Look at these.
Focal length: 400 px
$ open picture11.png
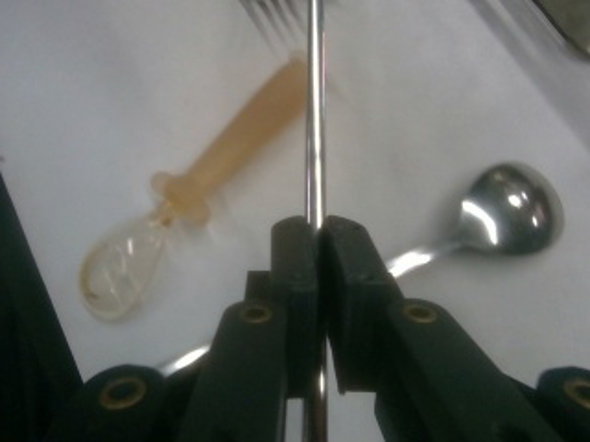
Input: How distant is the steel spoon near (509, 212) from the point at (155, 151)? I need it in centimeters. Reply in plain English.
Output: Somewhere around 14.4 cm.
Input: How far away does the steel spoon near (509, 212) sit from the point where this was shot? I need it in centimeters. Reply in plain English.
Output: Depth: 15.9 cm.
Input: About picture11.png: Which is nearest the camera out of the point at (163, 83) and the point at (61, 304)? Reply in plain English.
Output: The point at (61, 304), I think.
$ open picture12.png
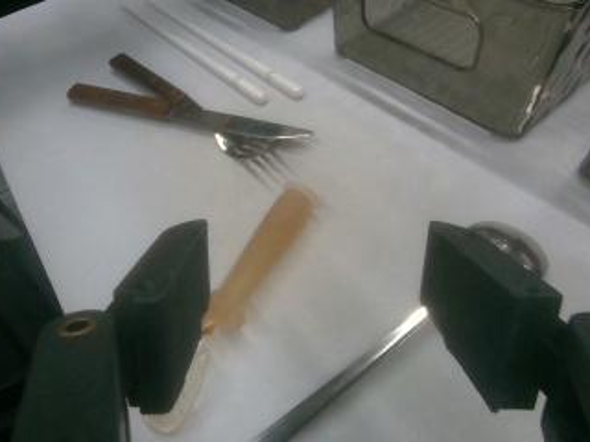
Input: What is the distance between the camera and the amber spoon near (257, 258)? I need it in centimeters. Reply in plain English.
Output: It's 19.1 cm away.
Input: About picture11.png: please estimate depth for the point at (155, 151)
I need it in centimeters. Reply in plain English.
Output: I'd say 16.4 cm.
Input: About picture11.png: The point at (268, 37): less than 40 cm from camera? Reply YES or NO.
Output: YES.
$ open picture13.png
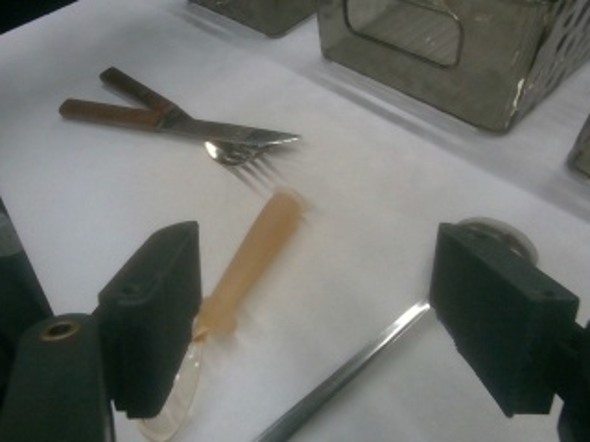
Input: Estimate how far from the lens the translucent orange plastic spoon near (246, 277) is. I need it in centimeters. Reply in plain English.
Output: About 19.0 cm from the camera.
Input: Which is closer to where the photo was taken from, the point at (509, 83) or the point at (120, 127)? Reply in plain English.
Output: The point at (509, 83).
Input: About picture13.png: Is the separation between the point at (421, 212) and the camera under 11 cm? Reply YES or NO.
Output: NO.
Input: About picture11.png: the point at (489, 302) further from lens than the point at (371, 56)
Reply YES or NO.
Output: NO.
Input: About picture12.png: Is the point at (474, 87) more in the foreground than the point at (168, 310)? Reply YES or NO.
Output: NO.
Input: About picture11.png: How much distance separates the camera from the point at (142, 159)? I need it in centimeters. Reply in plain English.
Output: Roughly 16.3 cm.
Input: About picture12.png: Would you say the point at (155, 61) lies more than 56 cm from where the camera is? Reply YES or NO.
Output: NO.
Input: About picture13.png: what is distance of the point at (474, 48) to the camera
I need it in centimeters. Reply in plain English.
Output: Roughly 20.5 cm.
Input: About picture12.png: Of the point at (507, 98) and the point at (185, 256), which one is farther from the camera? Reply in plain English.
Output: It's the point at (507, 98).
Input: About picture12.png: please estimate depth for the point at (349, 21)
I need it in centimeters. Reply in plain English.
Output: Around 27.3 cm.
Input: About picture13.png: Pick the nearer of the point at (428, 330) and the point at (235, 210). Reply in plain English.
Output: Looks like the point at (428, 330).
